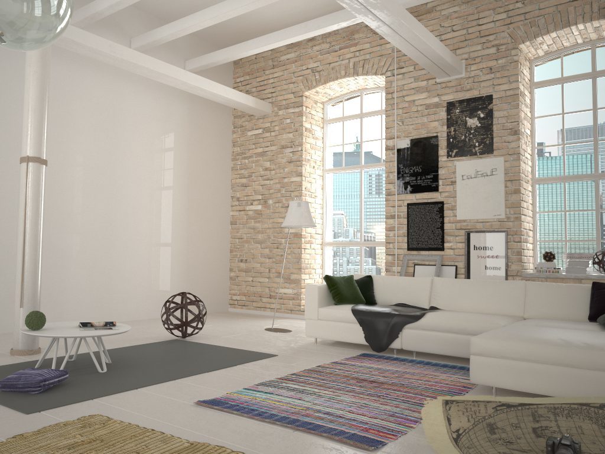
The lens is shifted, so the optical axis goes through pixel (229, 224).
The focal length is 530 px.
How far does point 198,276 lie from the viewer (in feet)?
29.5

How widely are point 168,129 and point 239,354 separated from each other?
4509 mm

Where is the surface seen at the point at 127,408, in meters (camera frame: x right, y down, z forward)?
(-0.64, 1.16, 3.33)

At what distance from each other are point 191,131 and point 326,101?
243cm

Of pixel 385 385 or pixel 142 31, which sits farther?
pixel 142 31

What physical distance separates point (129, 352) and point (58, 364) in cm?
80

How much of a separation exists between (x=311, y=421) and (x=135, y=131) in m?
5.89

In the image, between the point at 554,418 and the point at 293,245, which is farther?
the point at 293,245

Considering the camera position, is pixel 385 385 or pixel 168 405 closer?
pixel 168 405

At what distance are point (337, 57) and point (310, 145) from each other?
4.79 ft

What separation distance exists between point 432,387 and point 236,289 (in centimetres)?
566

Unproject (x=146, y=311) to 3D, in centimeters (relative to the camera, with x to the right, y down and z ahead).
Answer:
(-128, 134, 811)

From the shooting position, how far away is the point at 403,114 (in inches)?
301

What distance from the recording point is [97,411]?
10.7 feet

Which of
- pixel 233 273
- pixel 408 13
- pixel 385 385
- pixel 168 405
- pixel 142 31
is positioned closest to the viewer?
pixel 168 405

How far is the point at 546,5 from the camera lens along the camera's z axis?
6523 millimetres

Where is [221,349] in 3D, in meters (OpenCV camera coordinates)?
(-0.08, 1.30, 5.51)

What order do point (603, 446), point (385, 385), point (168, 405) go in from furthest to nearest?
point (385, 385), point (168, 405), point (603, 446)

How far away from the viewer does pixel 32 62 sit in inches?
205

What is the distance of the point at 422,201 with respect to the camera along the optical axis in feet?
24.2

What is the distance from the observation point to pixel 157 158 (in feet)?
27.4

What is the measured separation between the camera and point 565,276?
20.3ft

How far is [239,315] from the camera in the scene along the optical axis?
8796 millimetres
